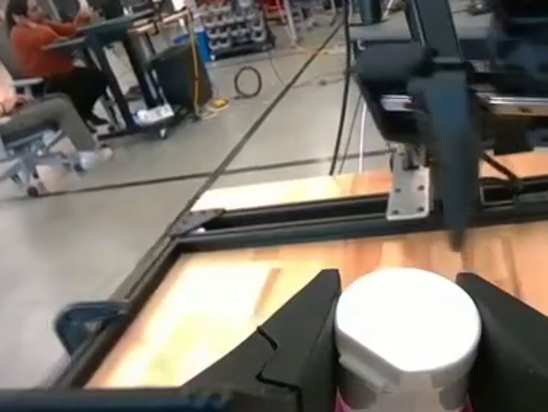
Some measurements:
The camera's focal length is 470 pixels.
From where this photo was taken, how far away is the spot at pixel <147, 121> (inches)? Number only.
159.3
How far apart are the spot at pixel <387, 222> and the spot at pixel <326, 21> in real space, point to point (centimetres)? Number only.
577.6
